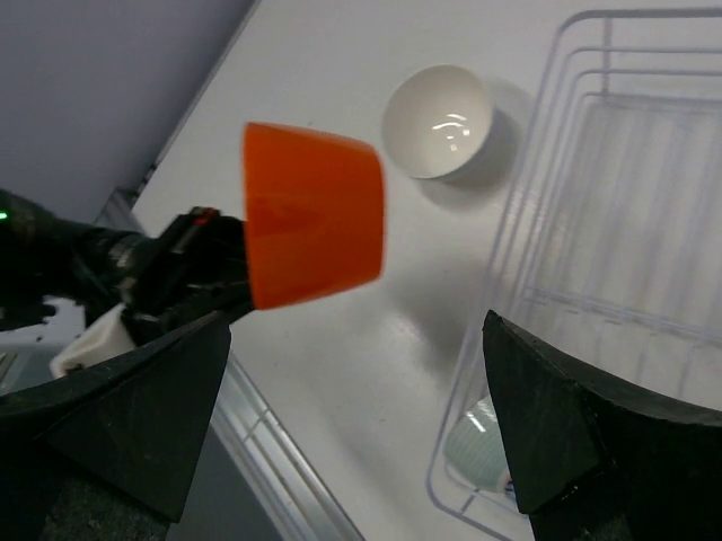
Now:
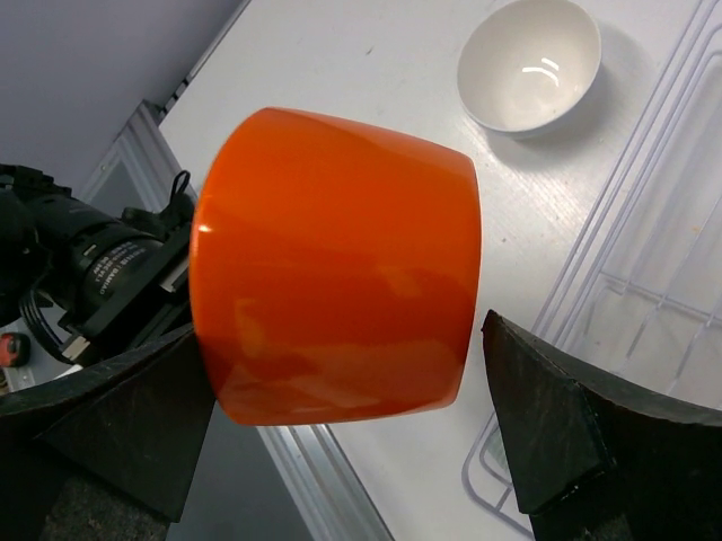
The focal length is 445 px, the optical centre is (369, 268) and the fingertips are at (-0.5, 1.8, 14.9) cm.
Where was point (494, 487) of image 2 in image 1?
[457, 493]
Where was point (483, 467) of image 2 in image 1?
[445, 474]
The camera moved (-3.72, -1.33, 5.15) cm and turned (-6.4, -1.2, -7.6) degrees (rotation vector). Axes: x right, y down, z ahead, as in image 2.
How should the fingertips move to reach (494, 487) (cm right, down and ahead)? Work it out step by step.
Match in image 1: (457, 493)
Lens distortion: small
Corrected for the turn = (457, 493) rotated by (6.4, 1.2, 7.6) degrees = (436, 444)
Disparity in x = 436 - 494 = -58 px
Pixels from centre = 436 - 369 = 67 px
Depth = (focal length * move right - pixels from centre * move ahead) / disparity = (445 * (-3.72) - 67 * 5.15) / (-58) = (-1655.4 - 345.05) / (-58) = -2000.45 / (-58) = 34.5 cm
Right of the camera: about 9.8 cm
Down from the camera: about 17.2 cm
From the fingertips = (right, down, depth) - fingertips = (9.8, 17.2, 34.5) - (-0.5, 1.8, 14.9) = (10.3, 15.4, 19.6) cm
Would the fingertips close on that exact spot? no
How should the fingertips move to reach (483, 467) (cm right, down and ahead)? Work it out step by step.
Match in image 1: (445, 474)
Lens distortion: small
Corrected for the turn = (445, 474) rotated by (6.4, 1.2, 7.6) degrees = (427, 425)
Disparity in x = 427 - 483 = -56 px
Pixels from centre = 427 - 369 = 58 px
Depth = (focal length * move right - pixels from centre * move ahead) / disparity = (445 * (-3.72) - 58 * 5.15) / (-56) = (-1655.4 - 298.7) / (-56) = -1954.1 / (-56) = 34.9 cm
Right of the camera: about 9.0 cm
Down from the camera: about 15.8 cm
From the fingertips = (right, down, depth) - fingertips = (9.0, 15.8, 34.9) - (-0.5, 1.8, 14.9) = (9.5, 14.0, 20.0) cm
Would the fingertips close on that exact spot? no
